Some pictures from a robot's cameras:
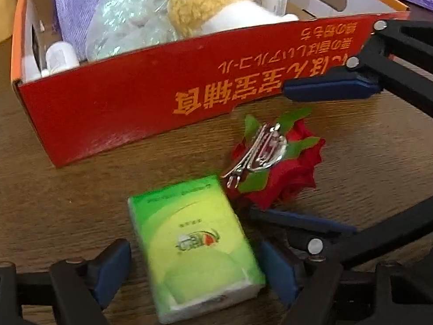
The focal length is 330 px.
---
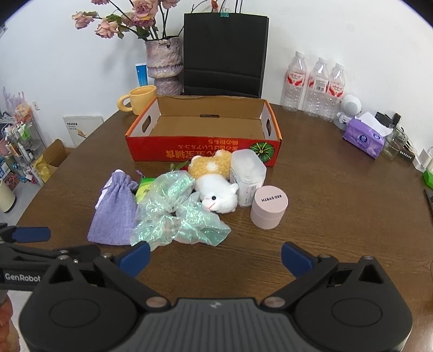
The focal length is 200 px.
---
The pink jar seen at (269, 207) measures 5.3 cm across.
